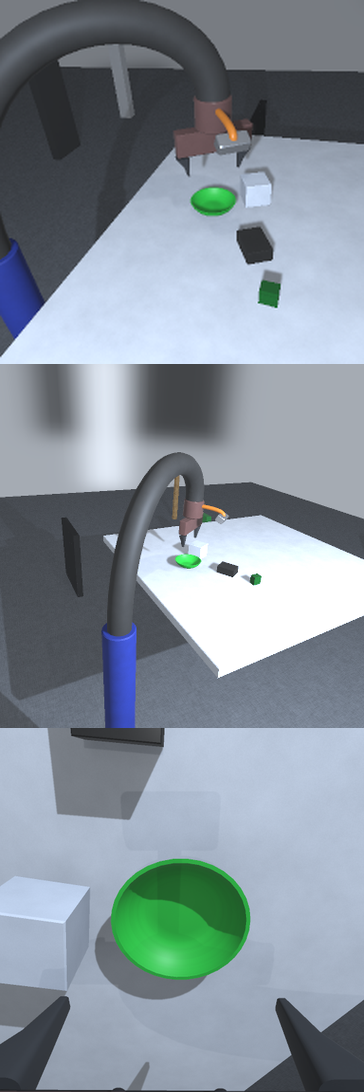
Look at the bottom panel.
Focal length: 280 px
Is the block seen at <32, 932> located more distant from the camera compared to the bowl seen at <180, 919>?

no

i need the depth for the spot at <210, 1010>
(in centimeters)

28.4 cm

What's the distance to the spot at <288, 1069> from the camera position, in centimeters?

171.3 cm

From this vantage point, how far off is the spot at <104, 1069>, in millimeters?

325 mm

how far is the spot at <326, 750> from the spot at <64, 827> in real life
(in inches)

7.1 in

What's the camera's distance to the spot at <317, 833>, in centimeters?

20.5 cm

